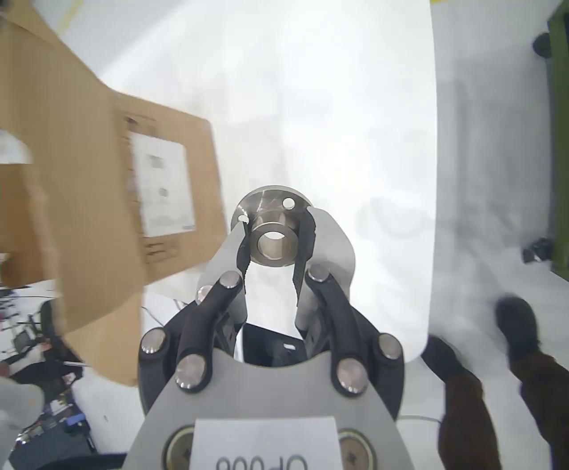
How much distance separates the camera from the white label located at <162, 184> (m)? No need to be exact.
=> 0.28 metres
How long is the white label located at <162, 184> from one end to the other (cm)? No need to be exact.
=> 13 centimetres
